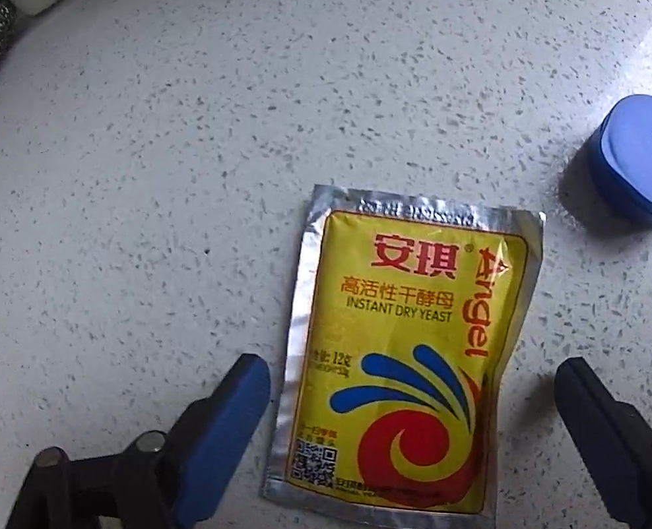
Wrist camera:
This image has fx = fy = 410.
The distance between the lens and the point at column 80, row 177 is 15.4 cm.
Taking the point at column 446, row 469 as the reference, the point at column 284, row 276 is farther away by 2.5 cm.
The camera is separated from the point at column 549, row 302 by 11.0 cm.
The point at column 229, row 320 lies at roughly 12.8 cm from the camera.
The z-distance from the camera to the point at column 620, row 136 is 9.5 cm.
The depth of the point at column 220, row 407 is 8.9 cm.
